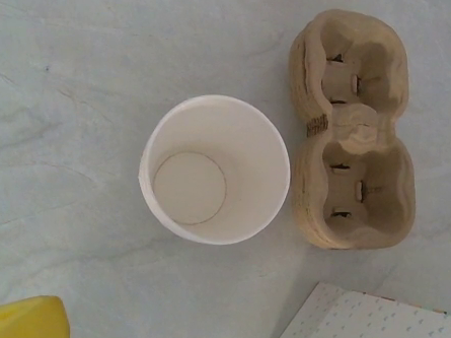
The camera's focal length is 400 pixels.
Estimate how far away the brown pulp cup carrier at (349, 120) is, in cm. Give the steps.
Real span ≈ 21.0 cm
Opposite edges: (344, 11), (356, 248)
Span in the image = √((356 − 344)² + (248 − 11)²) = 237 px
Depth = focal length × real span ÷ span in the image = 400 × 21.0 ÷ 237 = 35.4 cm
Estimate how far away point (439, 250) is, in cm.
45.6
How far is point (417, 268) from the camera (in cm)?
44.1
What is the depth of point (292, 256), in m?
0.39
